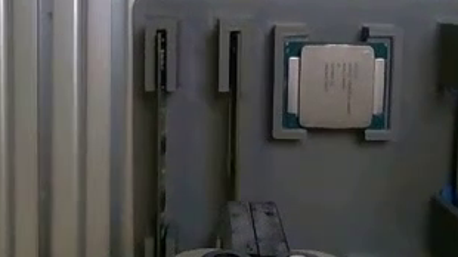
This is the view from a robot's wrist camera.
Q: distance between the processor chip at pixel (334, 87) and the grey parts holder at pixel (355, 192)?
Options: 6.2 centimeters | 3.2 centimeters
6.2 centimeters
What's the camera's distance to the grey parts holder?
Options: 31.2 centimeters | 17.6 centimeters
31.2 centimeters
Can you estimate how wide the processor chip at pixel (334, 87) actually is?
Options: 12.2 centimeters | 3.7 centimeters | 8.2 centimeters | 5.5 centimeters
3.7 centimeters
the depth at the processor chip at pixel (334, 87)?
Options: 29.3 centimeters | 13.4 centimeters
29.3 centimeters
